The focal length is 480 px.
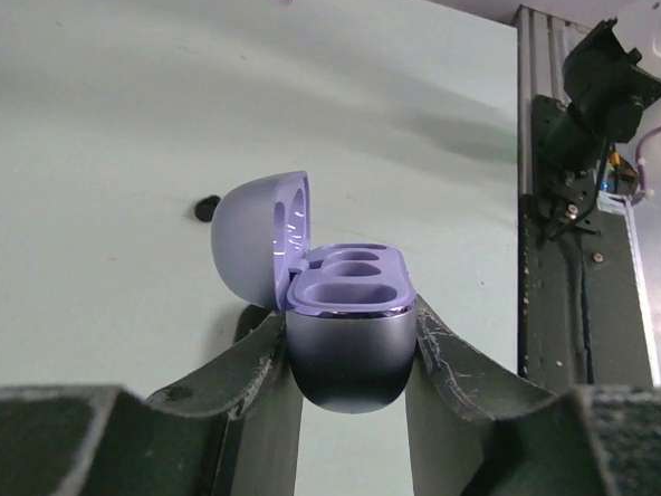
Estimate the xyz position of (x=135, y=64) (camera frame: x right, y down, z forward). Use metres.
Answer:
(-0.205, -0.194, 0.519)

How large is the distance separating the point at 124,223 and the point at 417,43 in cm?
43.2

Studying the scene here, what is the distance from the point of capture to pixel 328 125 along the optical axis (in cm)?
51.3

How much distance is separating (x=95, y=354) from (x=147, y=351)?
3.5cm

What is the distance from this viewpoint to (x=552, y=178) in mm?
505

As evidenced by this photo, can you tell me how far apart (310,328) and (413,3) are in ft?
2.277

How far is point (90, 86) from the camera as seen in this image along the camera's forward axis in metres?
0.493

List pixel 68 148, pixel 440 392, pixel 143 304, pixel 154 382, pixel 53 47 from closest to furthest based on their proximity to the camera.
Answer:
pixel 440 392, pixel 154 382, pixel 143 304, pixel 68 148, pixel 53 47

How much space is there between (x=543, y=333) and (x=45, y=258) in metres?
0.416

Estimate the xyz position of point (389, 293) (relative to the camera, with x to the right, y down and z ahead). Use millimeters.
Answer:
(12, 9, 99)

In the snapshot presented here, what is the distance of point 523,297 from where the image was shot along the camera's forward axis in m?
0.431

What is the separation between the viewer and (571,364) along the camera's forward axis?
0.400 m

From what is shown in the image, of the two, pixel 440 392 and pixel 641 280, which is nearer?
pixel 440 392

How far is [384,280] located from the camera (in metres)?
0.102

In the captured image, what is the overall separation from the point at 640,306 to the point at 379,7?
0.498 meters

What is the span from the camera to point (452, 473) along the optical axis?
2.98 inches

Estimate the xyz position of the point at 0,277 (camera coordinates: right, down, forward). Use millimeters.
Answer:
(-247, 22, 376)

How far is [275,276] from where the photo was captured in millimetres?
96

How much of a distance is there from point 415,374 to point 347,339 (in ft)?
0.094

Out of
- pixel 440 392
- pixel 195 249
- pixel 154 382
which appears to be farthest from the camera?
pixel 195 249

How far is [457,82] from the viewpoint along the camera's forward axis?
0.590 metres

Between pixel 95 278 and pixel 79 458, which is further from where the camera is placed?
pixel 95 278

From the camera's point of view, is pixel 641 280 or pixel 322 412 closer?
pixel 322 412
